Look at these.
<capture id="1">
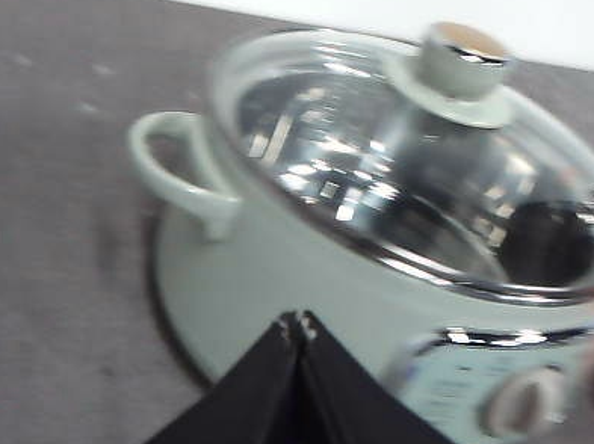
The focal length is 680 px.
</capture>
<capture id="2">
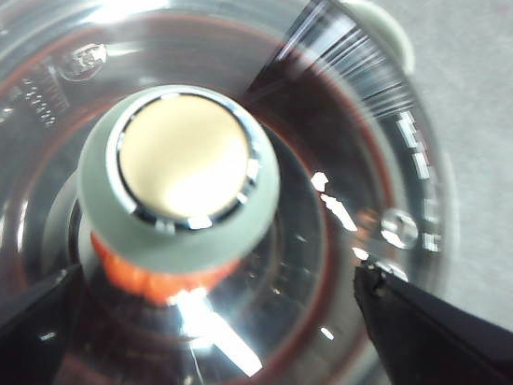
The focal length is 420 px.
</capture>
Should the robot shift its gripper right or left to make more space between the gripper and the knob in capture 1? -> Left.
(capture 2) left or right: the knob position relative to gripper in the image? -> Left.
